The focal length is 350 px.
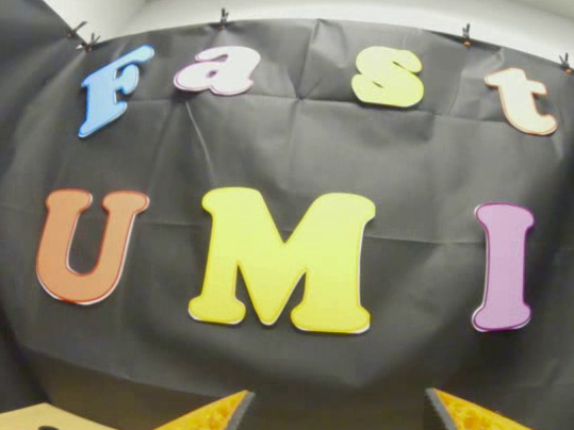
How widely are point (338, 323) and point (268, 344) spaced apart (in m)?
0.147

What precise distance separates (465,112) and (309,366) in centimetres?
76.7

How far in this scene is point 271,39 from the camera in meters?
0.853

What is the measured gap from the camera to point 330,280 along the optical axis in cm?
67.6

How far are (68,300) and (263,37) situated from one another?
0.884 m

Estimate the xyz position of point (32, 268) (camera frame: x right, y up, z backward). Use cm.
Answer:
(-61.9, -10.2, -66.9)

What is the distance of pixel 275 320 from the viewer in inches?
26.05

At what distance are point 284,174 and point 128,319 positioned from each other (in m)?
0.491

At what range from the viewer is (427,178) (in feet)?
2.362

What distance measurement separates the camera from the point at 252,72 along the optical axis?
827mm

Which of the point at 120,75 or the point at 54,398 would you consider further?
the point at 120,75

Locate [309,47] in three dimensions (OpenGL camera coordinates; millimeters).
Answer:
(41, 508, -831)

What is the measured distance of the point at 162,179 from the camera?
775 mm

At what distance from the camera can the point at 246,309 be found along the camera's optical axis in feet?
2.199

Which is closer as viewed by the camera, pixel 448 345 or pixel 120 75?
pixel 448 345

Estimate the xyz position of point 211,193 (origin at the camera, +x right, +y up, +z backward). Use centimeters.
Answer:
(-16.1, 5.7, -74.0)

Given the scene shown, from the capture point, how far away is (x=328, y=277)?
0.678 m

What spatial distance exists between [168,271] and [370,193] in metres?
0.464

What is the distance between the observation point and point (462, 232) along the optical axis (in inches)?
26.79

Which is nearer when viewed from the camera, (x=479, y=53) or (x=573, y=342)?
(x=573, y=342)

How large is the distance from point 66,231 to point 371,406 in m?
0.817
